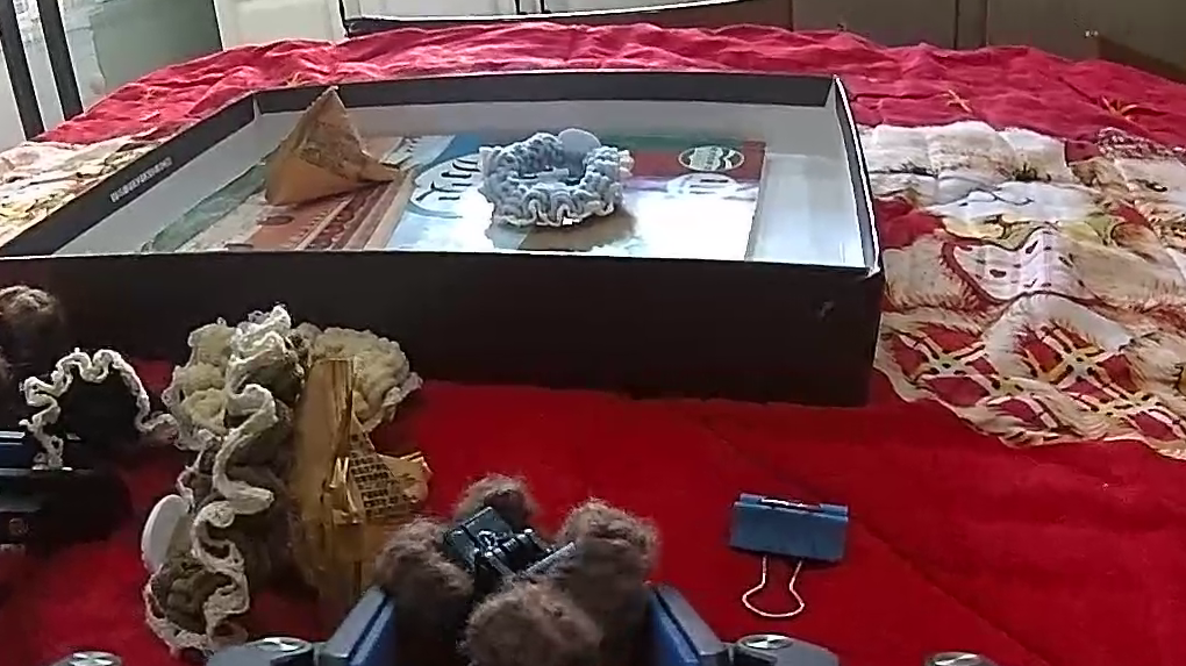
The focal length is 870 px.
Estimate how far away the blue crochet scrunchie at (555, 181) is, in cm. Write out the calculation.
Actual size ~ 6.0 cm
Opposite edges: (479, 190), (629, 169)
Apparent size = sqrt((629 - 479)**2 + (190 - 169)**2) = 151 px
Depth = focal length * actual size / apparent size = 870 * 6.0 / 151 = 34.6 cm
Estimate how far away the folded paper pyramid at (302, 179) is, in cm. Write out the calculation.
Actual size ~ 5.1 cm
Opposite edges: (271, 205), (359, 135)
Apparent size = sqrt((359 - 271)**2 + (205 - 135)**2) = 112 px
Depth = focal length * actual size / apparent size = 870 * 5.1 / 112 = 39.6 cm
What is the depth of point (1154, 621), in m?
0.147
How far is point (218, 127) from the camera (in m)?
0.432
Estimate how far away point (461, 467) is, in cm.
22.5
